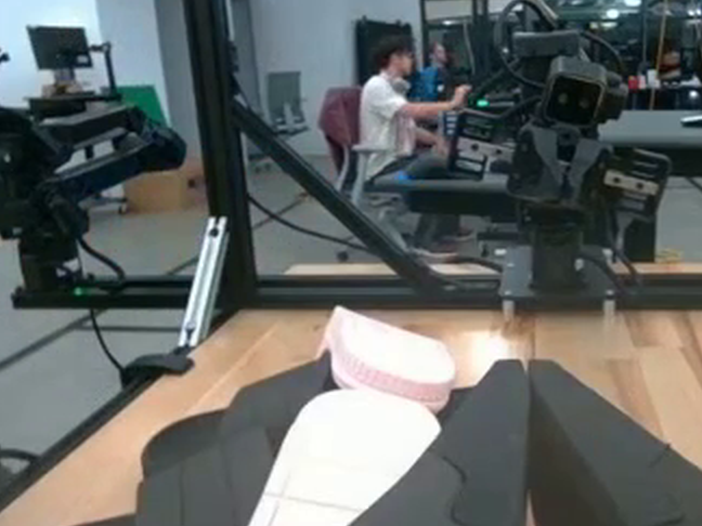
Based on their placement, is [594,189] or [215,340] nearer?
[594,189]

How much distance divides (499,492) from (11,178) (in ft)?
2.86

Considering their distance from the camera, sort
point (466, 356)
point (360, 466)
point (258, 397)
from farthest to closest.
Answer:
point (466, 356) > point (258, 397) > point (360, 466)

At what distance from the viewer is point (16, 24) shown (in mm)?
5252

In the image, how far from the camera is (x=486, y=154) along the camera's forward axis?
1.972 feet

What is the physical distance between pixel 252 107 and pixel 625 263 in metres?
0.46

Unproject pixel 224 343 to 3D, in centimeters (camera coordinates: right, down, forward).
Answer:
(-12.2, 8.0, 73.2)

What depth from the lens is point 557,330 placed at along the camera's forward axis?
2.252ft

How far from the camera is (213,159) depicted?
784 mm

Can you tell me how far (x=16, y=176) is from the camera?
83.9 cm

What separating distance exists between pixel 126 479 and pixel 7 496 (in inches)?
2.79

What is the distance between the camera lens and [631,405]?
1.699 ft

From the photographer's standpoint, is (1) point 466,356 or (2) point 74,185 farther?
(2) point 74,185

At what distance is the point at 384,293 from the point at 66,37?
5156 millimetres

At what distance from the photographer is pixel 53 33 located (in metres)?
5.25

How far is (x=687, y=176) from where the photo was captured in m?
0.99

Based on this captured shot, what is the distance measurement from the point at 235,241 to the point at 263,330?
113 millimetres

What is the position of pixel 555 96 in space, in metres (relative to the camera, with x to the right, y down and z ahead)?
(0.173, -0.141, 0.572)

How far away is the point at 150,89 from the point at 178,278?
5141 mm

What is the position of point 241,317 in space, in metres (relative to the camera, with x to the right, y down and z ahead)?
(-0.117, 0.060, 0.809)

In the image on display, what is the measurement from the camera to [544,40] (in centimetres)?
61.2

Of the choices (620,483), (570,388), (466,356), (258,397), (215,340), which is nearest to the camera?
(620,483)

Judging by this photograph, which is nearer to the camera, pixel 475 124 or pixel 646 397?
pixel 646 397
